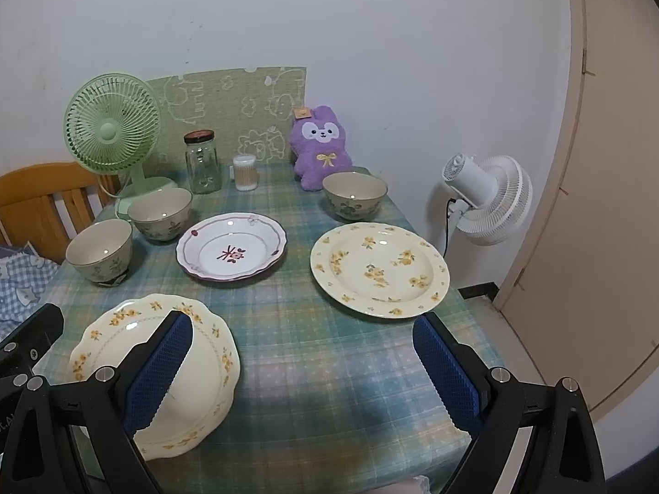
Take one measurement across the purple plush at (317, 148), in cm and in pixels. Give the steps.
True span ≈ 12.0 cm
Edge pixels: (295, 153), (344, 142)
Span in the image = √((344 − 295)² + (153 − 142)²) = 50 px
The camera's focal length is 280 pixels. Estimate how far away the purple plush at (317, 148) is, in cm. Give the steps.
Distance = focal length × true span ÷ span in the image = 280 × 12.0 ÷ 50 = 67.2 cm
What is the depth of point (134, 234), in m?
0.50
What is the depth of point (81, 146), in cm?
41.5
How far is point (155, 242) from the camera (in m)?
0.48
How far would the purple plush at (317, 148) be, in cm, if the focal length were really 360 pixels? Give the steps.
Distance = focal length × true span ÷ span in the image = 360 × 12.0 ÷ 50 = 86.4 cm
